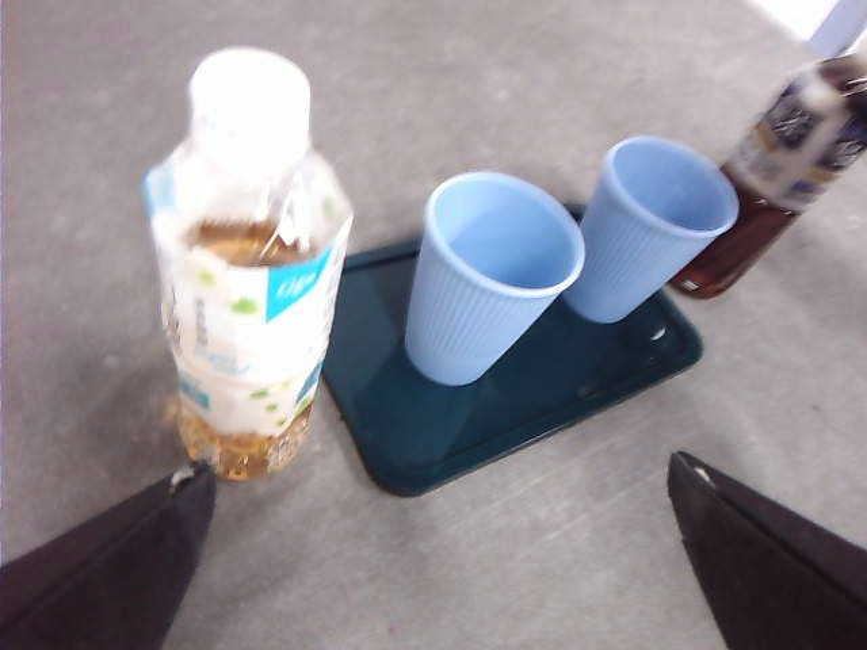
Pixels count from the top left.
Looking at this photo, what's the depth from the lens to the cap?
0.163 m

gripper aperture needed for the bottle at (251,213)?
0.058 m

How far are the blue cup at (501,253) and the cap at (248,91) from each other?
0.220 m

